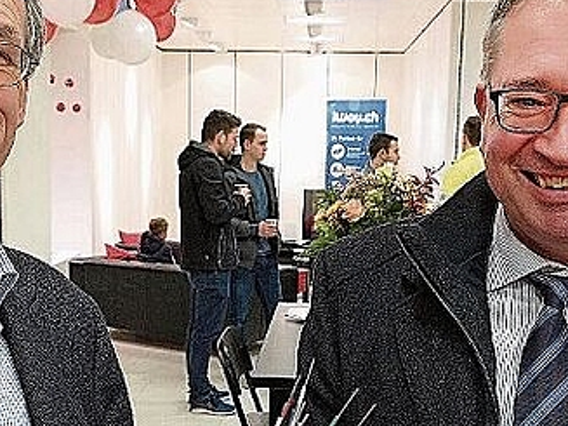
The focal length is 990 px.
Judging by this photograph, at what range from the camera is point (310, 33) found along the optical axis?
44.0ft

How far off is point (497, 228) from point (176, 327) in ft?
22.9

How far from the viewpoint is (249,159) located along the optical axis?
7497mm

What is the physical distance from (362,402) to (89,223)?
9286 millimetres

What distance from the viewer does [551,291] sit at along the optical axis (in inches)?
51.1

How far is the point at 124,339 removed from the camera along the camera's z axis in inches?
334

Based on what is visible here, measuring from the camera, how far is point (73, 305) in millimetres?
1191

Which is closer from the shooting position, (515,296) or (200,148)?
(515,296)

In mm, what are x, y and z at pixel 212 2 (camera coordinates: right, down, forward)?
(-744, -2163, 10410)

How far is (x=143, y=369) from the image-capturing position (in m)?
7.30

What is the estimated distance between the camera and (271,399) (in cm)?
315

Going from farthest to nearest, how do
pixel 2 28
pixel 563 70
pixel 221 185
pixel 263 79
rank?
1. pixel 263 79
2. pixel 221 185
3. pixel 563 70
4. pixel 2 28

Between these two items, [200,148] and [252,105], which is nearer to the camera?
[200,148]

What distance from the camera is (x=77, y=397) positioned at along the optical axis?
1.11m

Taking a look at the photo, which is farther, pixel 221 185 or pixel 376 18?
pixel 376 18

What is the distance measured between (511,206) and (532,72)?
170mm

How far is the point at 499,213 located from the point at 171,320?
6957 millimetres

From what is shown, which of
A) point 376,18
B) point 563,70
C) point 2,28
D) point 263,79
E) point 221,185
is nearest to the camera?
point 2,28

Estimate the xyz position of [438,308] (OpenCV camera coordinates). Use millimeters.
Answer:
(200, 125, 1283)

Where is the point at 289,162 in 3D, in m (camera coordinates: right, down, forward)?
(0.08, -0.80, 16.05)

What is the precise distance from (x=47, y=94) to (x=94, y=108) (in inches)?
124

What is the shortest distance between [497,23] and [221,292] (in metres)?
5.26

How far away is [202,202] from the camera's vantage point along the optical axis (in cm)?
634
